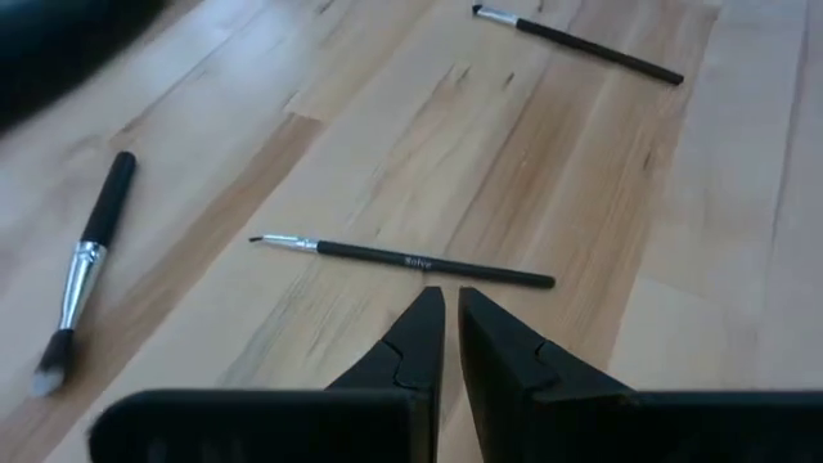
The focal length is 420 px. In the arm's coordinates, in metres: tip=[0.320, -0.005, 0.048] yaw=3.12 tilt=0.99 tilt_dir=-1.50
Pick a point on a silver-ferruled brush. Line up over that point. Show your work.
Silver-ferruled brush: at (81, 273)
Spot straight below the gripper: (464, 376)
Error right in the image: about -0.181 m
Error up in the image: about 0.055 m
Image right, in the arm's axes = (cos(yaw), sin(yaw)) = (cos(3.12), sin(3.12)) = (-1.000, 0.022)
Image up, in the arm's axes = (-sin(yaw), cos(yaw)) = (-0.022, -1.000)
Move = error right * image right + error up * image up = -0.181 * (-1.000, 0.022) + 0.055 * (-0.022, -1.000) = (0.180, -0.059) m
Target = tip + move = (0.320, -0.005) + (0.180, -0.059) = (0.500, -0.064) m
Length of the move = sqrt(0.180^2 + (-0.059)^2) = 0.189 m
Lined up to begin with (within 0.02 m)? 0.189 >= 0.02, so no
